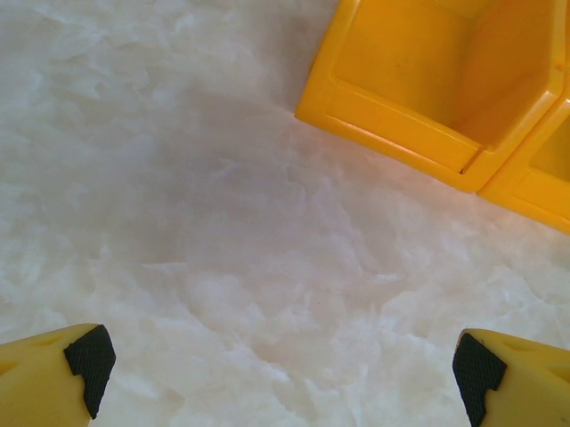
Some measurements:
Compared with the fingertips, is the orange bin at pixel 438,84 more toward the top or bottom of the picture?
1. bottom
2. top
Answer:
2.
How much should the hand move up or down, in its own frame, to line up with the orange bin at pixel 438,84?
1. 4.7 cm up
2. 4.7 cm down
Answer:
1.
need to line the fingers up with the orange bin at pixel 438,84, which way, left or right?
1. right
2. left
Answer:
1.
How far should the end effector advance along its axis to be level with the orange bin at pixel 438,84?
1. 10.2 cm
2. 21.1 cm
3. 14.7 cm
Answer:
2.
